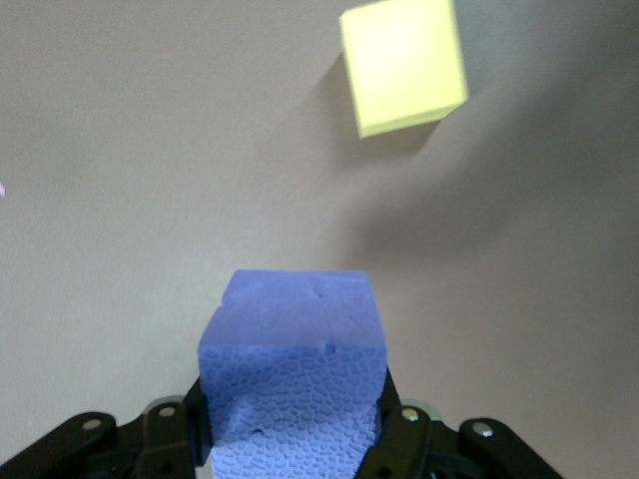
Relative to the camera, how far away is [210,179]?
0.967 ft

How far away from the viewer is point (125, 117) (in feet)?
0.960

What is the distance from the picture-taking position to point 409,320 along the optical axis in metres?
0.299

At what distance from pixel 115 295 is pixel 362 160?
8.97 inches

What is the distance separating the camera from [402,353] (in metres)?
0.303

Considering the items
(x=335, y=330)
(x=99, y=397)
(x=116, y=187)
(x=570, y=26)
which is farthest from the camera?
(x=99, y=397)

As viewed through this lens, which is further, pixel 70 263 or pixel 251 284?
pixel 70 263

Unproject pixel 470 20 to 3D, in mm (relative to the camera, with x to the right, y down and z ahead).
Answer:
(101, -153, 263)

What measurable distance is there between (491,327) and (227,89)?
10.53 inches

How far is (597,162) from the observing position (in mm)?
270

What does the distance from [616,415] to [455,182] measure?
0.725ft

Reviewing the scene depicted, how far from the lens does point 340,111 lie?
10.99 inches

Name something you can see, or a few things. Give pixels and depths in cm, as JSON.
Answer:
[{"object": "purple block", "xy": [293, 374], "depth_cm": 11.6}]

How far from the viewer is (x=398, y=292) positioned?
0.296 meters

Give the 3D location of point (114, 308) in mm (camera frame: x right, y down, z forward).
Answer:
(-172, 54, 318)

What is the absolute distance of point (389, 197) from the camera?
0.286 m

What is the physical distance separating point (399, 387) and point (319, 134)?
0.207 m

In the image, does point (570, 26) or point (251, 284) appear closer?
point (251, 284)
